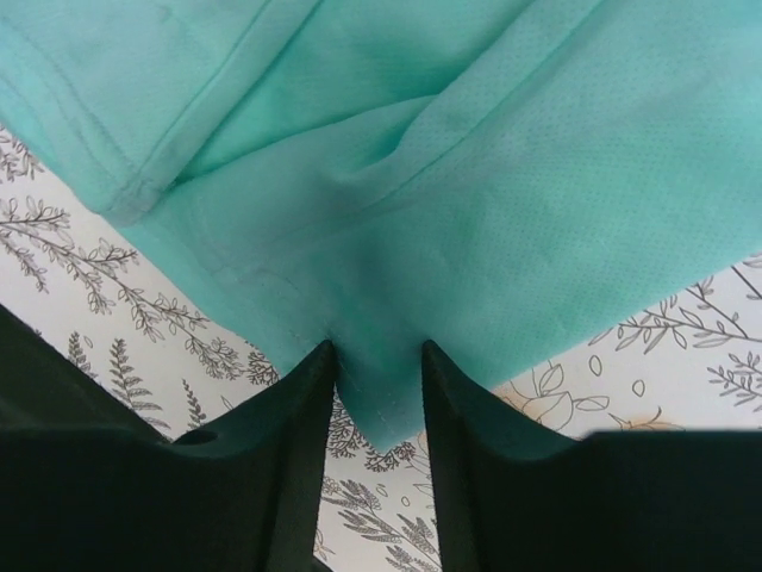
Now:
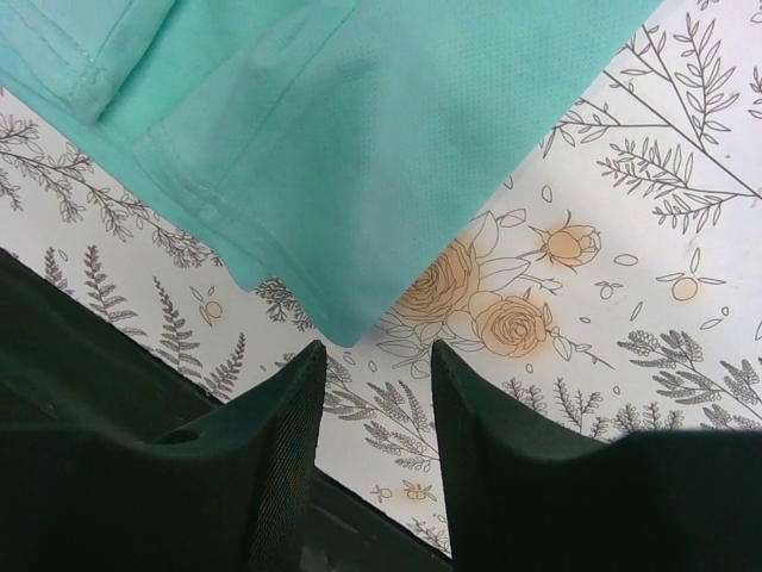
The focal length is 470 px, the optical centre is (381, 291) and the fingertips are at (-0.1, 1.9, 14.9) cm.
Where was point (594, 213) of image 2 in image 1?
[688, 414]
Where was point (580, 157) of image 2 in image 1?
[687, 360]
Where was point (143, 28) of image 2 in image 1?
[197, 134]
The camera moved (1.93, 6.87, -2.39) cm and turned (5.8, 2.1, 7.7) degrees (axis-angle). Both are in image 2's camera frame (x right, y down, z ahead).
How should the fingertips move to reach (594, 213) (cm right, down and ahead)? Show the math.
In image 1: (688, 414)
Lens distortion: small
Without the rotation = (688, 414) rotated by (-5.8, -2.1, -7.7) degrees = (689, 421)
Parallax in y = 421 - 213 = 208 px
Pixels from centre = 421 - 291 = 130 px
Depth = (focal length * move down - pixels from centre * move ahead) / parallax = (470 * 6.87 - 130 * (-2.39)) / 208 = (3228.9 - (-310.7)) / 208 = 3539.6 / 208 = 17.0 cm
Right of the camera = (x - centre x) * depth / focal length = (594 - 381) * 17.0 / 470 = 7.7 cm
Down from the camera = (y - centre y) * depth / focal length = (213 - 291) * 17.0 / 470 = -2.8 cm
From the fingertips = (right, down, depth) - fingertips = (7.7, -2.8, 17.0) - (-0.1, 1.9, 14.9) = (7.8, -4.7, 2.1) cm
Would the fingertips close on that exact spot? no
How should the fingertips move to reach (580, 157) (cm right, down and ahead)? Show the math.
In image 1: (687, 360)
Lens distortion: small
Without the rotation = (687, 360) rotated by (-5.8, -2.1, -7.7) degrees = (677, 367)
Parallax in y = 367 - 157 = 210 px
Pixels from centre = 367 - 291 = 76 px
Depth = (focal length * move down - pixels from centre * move ahead) / parallax = (470 * 6.87 - 76 * (-2.39)) / 210 = (3228.9 - (-181.64)) / 210 = 3410.54 / 210 = 16.2 cm
Right of the camera = (x - centre x) * depth / focal length = (580 - 381) * 16.2 / 470 = 6.9 cm
Down from the camera = (y - centre y) * depth / focal length = (157 - 291) * 16.2 / 470 = -4.6 cm
From the fingertips = (right, down, depth) - fingertips = (6.9, -4.6, 16.2) - (-0.1, 1.9, 14.9) = (7.0, -6.5, 1.3) cm
Would the fingertips close on that exact spot? no
